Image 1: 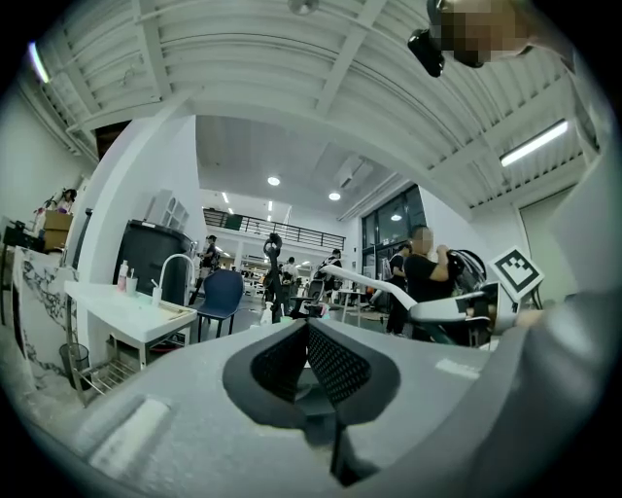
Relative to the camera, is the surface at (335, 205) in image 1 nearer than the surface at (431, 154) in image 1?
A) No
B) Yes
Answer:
A
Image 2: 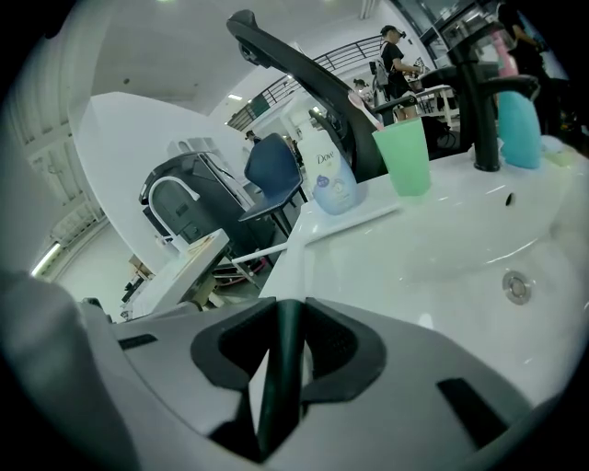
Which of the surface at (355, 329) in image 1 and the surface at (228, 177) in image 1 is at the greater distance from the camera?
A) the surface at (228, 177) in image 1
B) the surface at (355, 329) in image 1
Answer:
A
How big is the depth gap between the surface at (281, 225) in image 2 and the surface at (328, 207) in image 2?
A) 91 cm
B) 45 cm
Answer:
A
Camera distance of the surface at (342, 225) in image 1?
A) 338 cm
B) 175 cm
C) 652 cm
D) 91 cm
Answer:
C
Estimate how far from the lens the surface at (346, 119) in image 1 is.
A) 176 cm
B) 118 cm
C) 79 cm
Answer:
B
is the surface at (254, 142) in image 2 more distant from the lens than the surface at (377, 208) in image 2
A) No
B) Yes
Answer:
B
